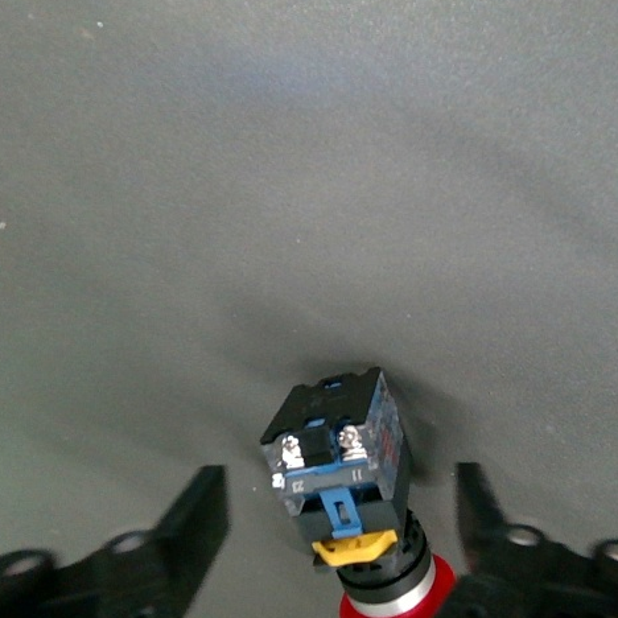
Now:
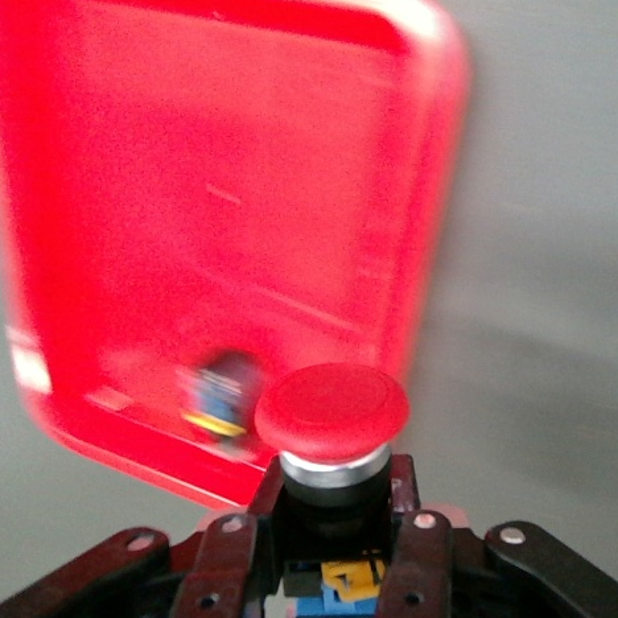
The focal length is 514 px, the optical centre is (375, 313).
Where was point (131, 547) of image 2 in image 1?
on the gripper
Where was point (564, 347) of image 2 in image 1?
out of view
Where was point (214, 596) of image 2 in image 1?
on the gripper
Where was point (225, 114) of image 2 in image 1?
out of view
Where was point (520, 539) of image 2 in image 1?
on the gripper
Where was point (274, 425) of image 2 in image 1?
moved
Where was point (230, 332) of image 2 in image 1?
out of view
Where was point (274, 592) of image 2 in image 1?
on the gripper
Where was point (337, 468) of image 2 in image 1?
moved
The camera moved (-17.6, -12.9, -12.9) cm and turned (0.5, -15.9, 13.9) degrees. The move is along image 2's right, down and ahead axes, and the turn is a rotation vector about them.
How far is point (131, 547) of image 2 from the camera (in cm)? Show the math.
Same point in image 1: it moves with the camera, so can't triangulate
Estimated depth ≈ 10.7 cm
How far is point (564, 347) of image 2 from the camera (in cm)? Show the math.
Same point in image 1: out of view, so can't triangulate
Estimated depth ≈ 27.3 cm
